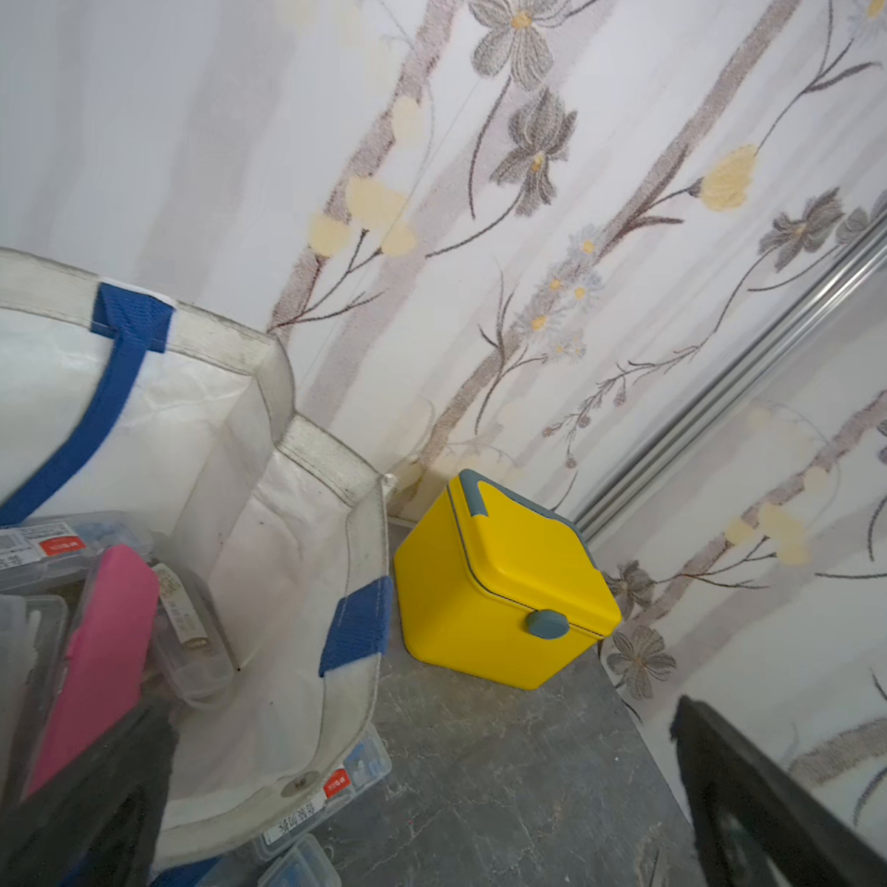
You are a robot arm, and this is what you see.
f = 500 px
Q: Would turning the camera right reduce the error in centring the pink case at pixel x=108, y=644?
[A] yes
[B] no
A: B
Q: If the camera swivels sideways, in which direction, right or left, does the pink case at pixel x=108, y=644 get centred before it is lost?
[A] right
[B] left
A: B
